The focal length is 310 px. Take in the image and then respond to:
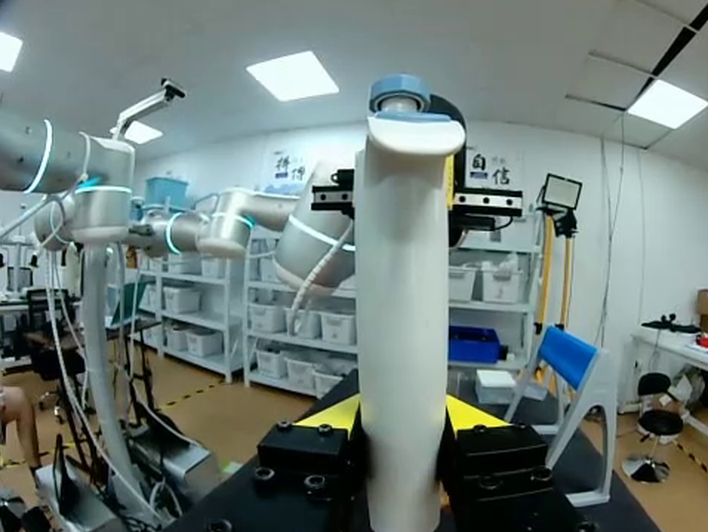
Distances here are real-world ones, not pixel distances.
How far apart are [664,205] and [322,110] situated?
360.3cm

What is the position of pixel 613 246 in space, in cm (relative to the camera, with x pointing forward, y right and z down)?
(211.5, 232.9, -21.7)

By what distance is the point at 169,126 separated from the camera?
2997mm

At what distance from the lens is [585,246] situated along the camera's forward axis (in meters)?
2.21

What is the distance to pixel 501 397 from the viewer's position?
76.1cm

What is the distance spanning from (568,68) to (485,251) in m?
1.60

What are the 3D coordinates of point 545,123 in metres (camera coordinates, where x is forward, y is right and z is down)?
(2.306, 1.724, -1.381)

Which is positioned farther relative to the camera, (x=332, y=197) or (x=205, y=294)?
(x=205, y=294)

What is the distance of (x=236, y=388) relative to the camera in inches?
99.72

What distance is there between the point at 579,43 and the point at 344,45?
1558 millimetres

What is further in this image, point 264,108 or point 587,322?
point 264,108

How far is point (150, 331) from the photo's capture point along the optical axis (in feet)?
10.62

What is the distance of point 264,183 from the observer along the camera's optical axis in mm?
3256

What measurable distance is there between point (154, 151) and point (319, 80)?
308.4 centimetres

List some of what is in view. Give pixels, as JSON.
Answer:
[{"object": "white pipette", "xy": [402, 323]}]

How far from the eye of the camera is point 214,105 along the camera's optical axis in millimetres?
2659

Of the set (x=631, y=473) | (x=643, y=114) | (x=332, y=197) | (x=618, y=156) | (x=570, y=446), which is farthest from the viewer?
(x=618, y=156)

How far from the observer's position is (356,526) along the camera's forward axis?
0.33 m
